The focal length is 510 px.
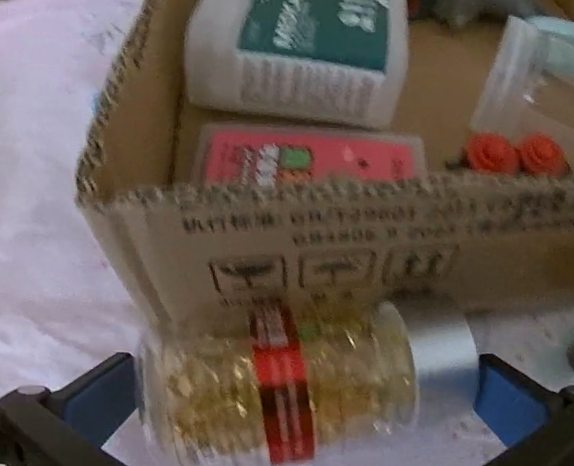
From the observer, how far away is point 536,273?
148mm

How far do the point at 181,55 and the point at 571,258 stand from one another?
0.574ft

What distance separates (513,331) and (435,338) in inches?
2.47

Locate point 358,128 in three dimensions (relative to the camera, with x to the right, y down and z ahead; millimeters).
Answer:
(28, -41, 199)

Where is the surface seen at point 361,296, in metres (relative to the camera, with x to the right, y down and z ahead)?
(0.022, 0.019, 0.150)

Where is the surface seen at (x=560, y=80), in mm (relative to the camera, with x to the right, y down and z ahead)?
(103, -58, 167)

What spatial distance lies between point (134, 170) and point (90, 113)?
0.114m

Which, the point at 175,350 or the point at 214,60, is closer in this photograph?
the point at 175,350

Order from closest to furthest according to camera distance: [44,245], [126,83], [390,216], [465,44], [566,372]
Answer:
[390,216], [126,83], [566,372], [44,245], [465,44]

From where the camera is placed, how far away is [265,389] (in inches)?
4.78

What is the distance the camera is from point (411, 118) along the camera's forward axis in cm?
22.0

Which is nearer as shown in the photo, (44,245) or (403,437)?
(403,437)

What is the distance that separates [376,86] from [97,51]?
17.6 centimetres

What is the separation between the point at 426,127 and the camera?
21.6 centimetres

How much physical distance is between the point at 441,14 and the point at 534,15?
0.057 meters

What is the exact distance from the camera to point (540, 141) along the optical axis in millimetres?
168

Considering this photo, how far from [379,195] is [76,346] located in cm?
12.2

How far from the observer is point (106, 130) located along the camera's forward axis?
0.124m

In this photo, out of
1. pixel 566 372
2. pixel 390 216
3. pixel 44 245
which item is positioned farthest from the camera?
pixel 44 245

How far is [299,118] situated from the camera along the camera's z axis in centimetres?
20.0

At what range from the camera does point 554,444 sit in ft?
0.233

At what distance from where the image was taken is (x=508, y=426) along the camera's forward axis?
10.8 cm

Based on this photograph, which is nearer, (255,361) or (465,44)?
(255,361)
